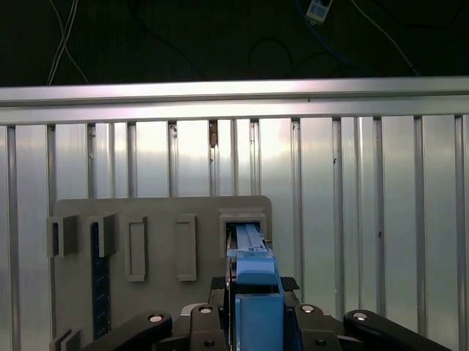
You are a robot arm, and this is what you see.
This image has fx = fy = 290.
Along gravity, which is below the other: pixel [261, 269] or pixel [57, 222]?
pixel [57, 222]
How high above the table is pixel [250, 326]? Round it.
16 centimeters
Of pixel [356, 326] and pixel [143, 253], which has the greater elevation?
pixel [356, 326]
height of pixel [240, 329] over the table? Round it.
16 centimeters
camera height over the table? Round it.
28 centimeters
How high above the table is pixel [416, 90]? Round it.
0 centimeters
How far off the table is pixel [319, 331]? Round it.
18 centimeters
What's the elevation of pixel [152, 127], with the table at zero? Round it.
0 centimeters
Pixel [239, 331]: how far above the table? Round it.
16 centimeters
